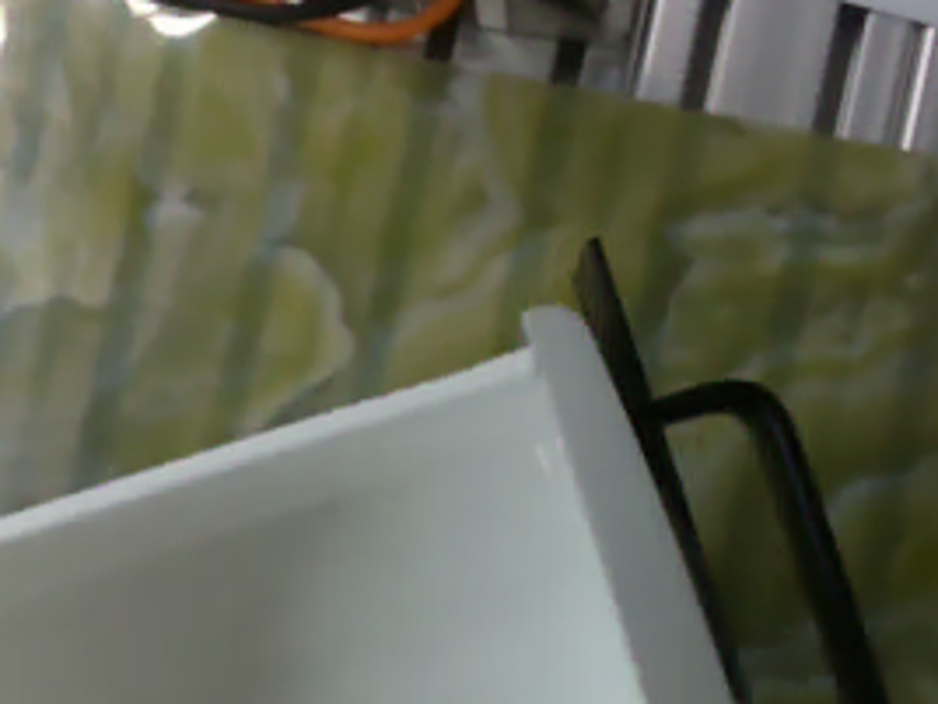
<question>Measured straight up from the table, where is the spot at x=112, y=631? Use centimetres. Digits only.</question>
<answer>11.3</answer>
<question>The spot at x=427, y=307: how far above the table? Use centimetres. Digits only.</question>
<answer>0.0</answer>
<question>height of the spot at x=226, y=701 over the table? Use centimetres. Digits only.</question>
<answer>10.6</answer>
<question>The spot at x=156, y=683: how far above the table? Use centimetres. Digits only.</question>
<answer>11.0</answer>
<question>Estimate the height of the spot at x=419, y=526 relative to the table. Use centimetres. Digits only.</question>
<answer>10.8</answer>
